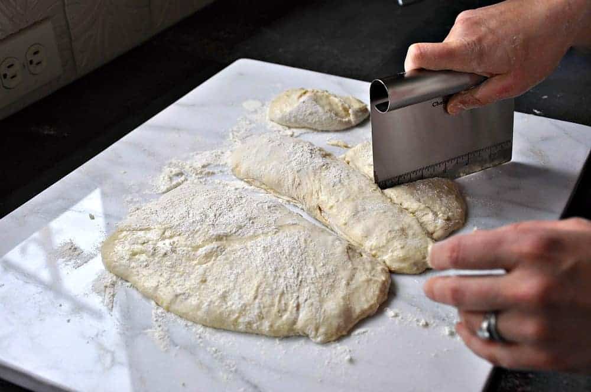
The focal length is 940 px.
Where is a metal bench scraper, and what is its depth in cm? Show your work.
Pixel: (433, 128)
Edge pixels: (372, 124), (512, 133)
Apparent span = sqrt((512 - 372)^2 + (133 - 124)^2) = 140 px
Real span: about 14.1 cm
Depth = focal length * real span / apparent span = 940 * 14.1 / 140 = 94.7 cm
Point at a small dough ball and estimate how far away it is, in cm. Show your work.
Pixel: (316, 110)
Edge pixels: (269, 107), (368, 113)
Apparent span = sqrt((368 - 269)^2 + (113 - 107)^2) = 99 px
Real span: about 11.2 cm
Depth = focal length * real span / apparent span = 940 * 11.2 / 99 = 106.3 cm
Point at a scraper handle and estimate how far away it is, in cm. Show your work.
Pixel: (419, 87)
Edge pixels: (369, 95), (485, 77)
Apparent span = sqrt((485 - 369)^2 + (95 - 77)^2) = 117 px
Real span: about 11.2 cm
Depth = focal length * real span / apparent span = 940 * 11.2 / 117 = 90.0 cm
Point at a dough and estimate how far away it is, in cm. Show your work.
Pixel: (245, 264)
Edge pixels: (115, 233), (385, 299)
Apparent span = sqrt((385 - 115)^2 + (299 - 233)^2) = 278 px
Real span: about 25.2 cm
Depth = focal length * real span / apparent span = 940 * 25.2 / 278 = 85.2 cm
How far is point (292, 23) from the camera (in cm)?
136.7
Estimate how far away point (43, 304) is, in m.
0.846
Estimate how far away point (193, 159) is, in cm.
101.9
